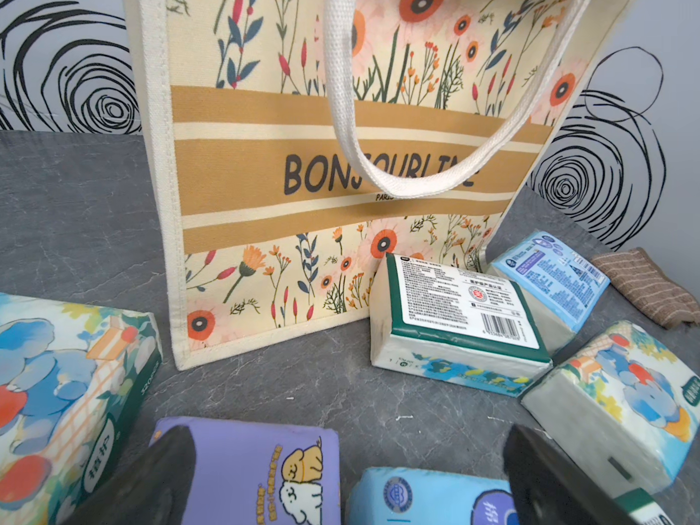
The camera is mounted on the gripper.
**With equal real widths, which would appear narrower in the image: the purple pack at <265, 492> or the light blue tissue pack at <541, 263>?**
The light blue tissue pack

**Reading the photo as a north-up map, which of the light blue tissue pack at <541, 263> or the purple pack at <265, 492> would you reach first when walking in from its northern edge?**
The light blue tissue pack

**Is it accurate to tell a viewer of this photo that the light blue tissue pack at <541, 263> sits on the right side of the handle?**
Yes

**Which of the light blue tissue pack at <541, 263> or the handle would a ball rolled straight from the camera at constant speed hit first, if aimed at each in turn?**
The handle

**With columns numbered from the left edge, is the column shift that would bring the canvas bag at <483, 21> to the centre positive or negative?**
Negative

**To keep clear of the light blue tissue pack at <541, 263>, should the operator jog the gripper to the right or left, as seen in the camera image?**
Left

